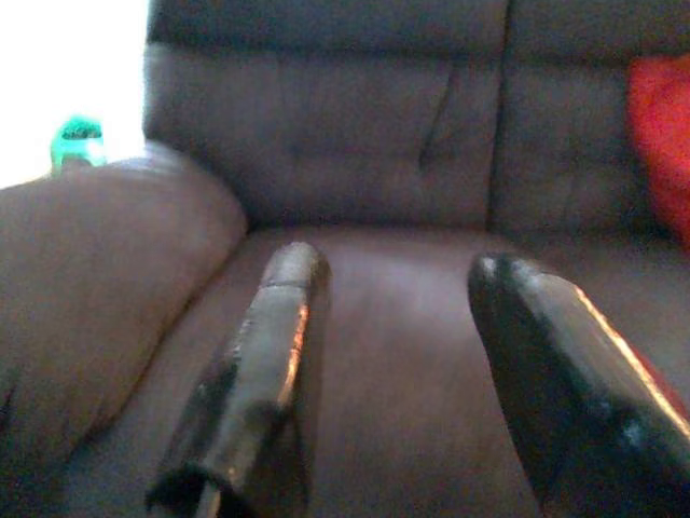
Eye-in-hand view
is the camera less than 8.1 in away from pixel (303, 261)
Yes
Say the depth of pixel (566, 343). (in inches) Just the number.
2.5
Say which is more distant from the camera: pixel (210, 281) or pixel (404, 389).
pixel (210, 281)
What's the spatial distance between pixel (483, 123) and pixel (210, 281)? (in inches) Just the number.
22.0
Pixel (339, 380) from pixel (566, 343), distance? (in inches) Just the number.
13.6
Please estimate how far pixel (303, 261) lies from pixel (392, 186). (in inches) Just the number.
27.6
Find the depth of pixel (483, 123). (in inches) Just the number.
31.2
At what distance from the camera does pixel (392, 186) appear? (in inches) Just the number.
30.4
